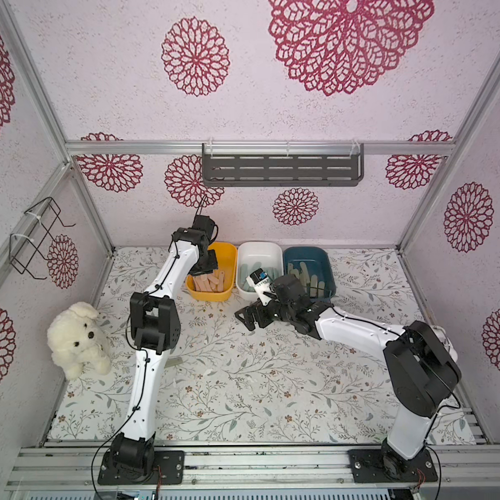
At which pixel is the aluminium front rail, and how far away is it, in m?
(91, 465), 0.700 m
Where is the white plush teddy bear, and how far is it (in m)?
(77, 339), 0.785 m
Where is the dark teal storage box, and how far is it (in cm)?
(318, 260), 116.3 cm
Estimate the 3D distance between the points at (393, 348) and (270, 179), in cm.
63.7
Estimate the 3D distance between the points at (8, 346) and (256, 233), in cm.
86.8
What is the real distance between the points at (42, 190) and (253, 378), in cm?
80.0
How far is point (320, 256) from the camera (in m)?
1.15
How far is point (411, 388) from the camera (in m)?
0.49
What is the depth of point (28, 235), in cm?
76.5
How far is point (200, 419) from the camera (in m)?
0.83
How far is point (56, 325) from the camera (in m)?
0.77
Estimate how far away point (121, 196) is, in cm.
109.5
